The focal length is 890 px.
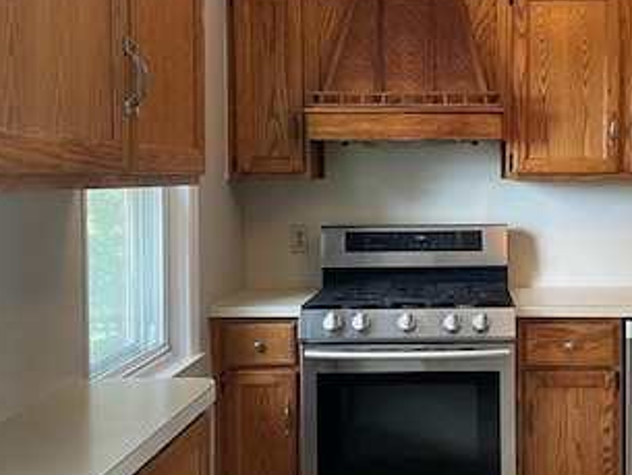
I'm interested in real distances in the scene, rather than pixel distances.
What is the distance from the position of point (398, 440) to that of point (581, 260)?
1.12m

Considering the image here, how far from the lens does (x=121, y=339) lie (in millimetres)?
2920

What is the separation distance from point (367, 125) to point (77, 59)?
181 centimetres

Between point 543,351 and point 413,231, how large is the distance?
0.78 m

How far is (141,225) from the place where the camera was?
121 inches

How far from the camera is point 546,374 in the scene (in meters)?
3.11

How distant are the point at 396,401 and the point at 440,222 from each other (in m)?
0.85

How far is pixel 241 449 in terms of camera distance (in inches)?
130

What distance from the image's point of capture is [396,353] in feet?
10.0

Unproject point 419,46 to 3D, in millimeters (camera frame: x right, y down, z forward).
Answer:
(391, -717, 3338)

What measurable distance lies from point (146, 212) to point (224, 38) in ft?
2.67

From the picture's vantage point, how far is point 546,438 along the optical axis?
3.12 meters

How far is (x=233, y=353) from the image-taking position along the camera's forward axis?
3.26 meters

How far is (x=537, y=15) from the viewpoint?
3309mm

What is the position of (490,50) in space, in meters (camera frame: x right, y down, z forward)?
(0.66, -0.71, 3.35)

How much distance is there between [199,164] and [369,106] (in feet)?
3.70

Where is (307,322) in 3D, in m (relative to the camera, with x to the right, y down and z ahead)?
(-0.02, 0.29, 3.11)

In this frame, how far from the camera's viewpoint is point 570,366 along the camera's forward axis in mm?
3092
